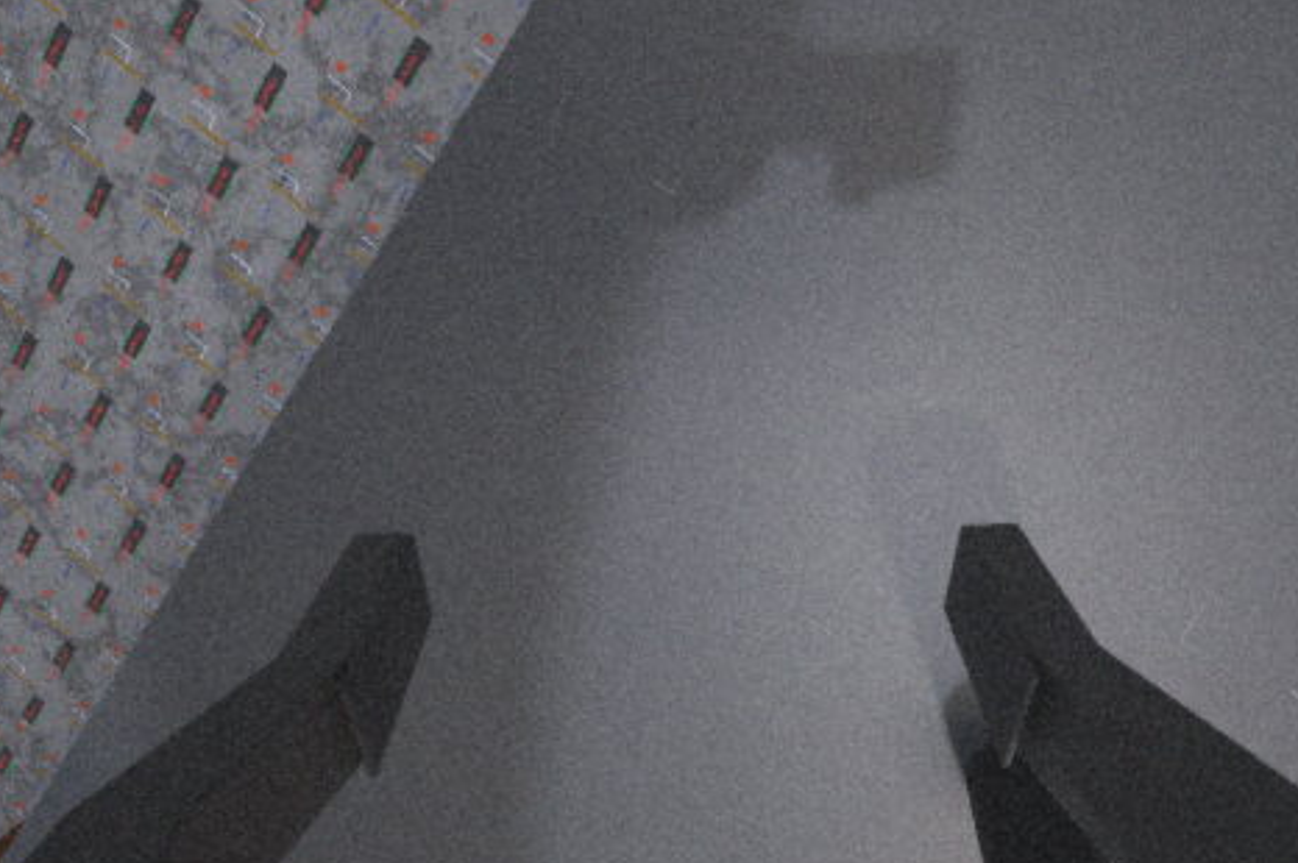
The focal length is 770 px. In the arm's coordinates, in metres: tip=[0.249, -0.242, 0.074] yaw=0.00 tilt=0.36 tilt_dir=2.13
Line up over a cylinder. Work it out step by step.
Cylinder: at (1026, 825)
Where the gripper would land: (762, 375)
Gap right in the image ≈ 0.084 m
Gap up in the image ≈ -0.126 m
Image right, in the arm's axes = (cos(yaw), sin(yaw)) = (cos(0.00), sin(0.00)) = (1.000, 0.000)
Image up, in the arm's axes = (-sin(yaw), cos(yaw)) = (0.000, 1.000)
Move = gap right × image right + gap up × image up = 0.084 × (1.000, 0.000) + (-0.126) × (0.000, 1.000) = (0.084, -0.126) m
New position = tip + move = (0.249, -0.242) + (0.084, -0.126) = (0.333, -0.368) m
Distance to move = √(0.084² + (-0.126)²) = 0.151 m
Lined up before moving (within 0.02 m)? 0.151 ≥ 0.02, so no
